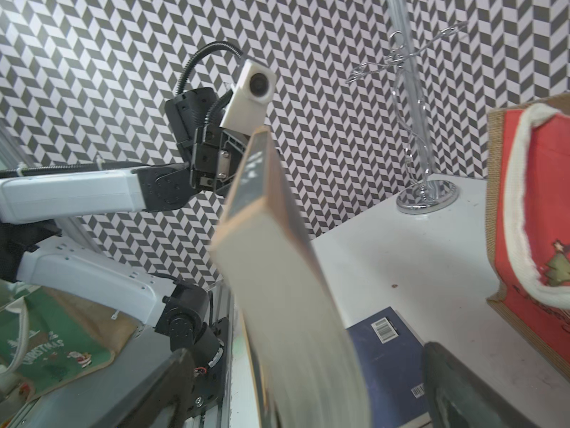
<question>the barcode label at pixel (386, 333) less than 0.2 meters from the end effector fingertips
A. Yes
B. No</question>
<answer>B</answer>
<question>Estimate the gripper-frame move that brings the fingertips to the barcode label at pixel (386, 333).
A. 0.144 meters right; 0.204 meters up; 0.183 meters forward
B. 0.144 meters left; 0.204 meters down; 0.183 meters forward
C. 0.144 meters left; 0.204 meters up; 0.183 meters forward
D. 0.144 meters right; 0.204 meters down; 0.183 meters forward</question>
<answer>D</answer>
